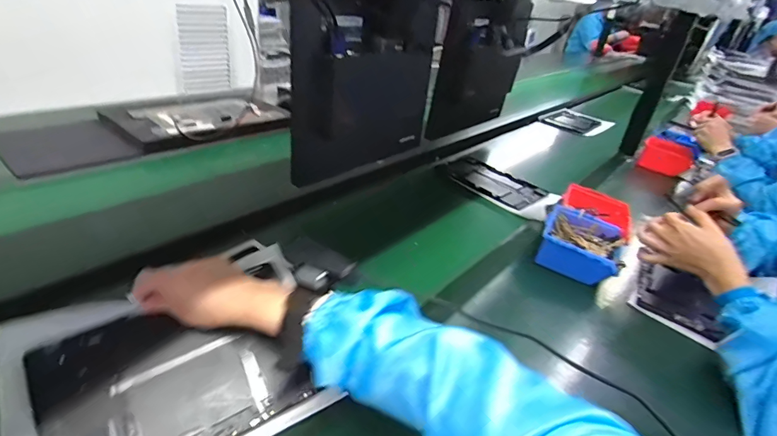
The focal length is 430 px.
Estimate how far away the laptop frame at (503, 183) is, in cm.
96.3
